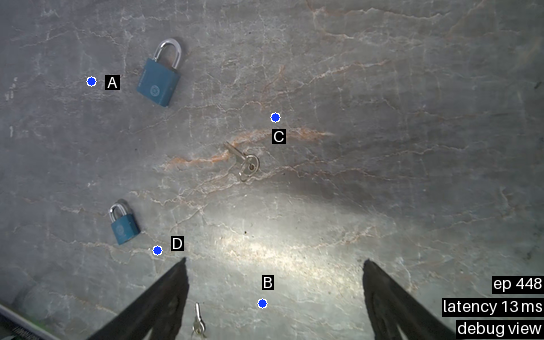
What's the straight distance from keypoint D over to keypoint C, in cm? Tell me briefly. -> Straight line: 18.9 centimeters.
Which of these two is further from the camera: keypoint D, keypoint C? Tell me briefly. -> Keypoint D lies farther out.
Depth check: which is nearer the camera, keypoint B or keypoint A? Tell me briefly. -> keypoint B
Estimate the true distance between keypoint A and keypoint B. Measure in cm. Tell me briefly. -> About 31.0 centimeters apart.
